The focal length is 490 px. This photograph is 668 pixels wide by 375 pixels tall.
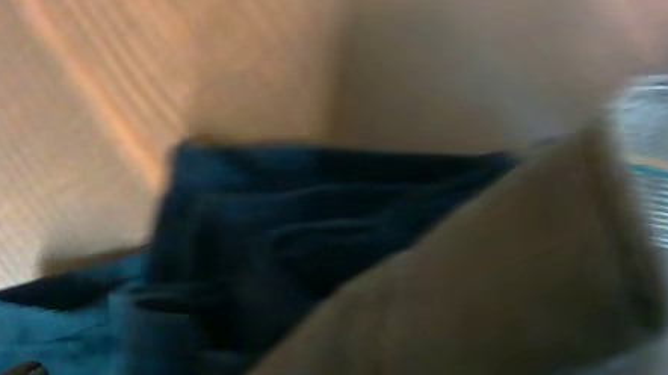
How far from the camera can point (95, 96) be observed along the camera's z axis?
0.605 feet

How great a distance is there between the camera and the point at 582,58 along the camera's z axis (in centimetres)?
26.5

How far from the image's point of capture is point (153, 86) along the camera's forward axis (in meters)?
0.192

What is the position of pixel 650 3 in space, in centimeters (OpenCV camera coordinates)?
(17.1, -9.9, 28.6)

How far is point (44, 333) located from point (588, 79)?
27.0cm

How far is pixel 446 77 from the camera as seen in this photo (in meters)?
0.237

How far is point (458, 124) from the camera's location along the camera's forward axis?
23.6cm

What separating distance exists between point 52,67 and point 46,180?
44 millimetres

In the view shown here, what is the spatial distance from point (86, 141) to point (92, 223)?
0.031m

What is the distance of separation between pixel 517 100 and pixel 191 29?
15.7cm

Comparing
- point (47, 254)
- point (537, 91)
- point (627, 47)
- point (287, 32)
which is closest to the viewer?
point (47, 254)

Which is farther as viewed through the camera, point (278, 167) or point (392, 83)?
point (392, 83)

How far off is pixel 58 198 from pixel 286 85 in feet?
0.334

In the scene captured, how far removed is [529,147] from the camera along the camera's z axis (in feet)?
0.812

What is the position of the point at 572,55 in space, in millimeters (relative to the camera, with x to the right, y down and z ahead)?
(120, -67, 264)

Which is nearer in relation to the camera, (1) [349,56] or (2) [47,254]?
(2) [47,254]

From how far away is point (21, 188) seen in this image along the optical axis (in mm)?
172

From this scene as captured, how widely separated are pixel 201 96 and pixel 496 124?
13.8 centimetres

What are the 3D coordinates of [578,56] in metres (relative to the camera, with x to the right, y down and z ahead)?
(0.124, -0.066, 0.265)

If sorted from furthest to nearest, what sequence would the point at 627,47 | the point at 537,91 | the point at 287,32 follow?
1. the point at 627,47
2. the point at 537,91
3. the point at 287,32

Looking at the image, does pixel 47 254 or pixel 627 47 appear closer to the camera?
pixel 47 254

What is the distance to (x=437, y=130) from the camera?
0.232 meters

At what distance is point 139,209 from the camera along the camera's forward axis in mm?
184
